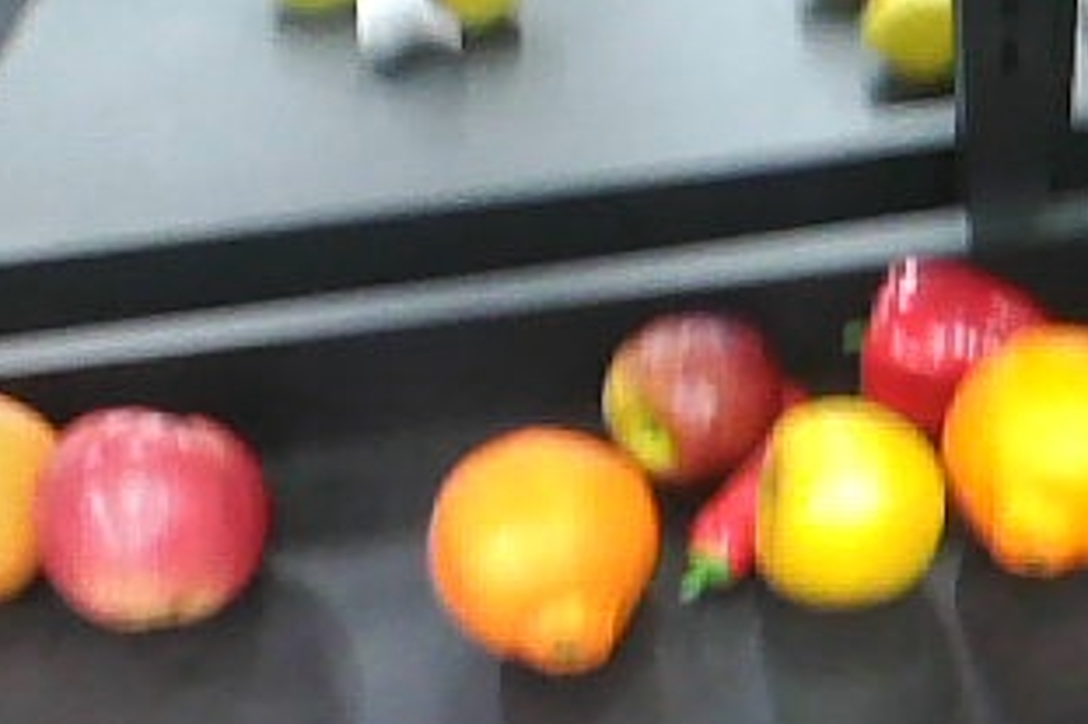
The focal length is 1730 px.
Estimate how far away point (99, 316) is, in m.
0.91
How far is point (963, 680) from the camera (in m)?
0.69
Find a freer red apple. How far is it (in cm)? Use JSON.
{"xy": [152, 515], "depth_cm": 71.0}
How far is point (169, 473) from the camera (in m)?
0.71
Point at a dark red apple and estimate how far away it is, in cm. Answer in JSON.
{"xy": [690, 396], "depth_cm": 75.0}
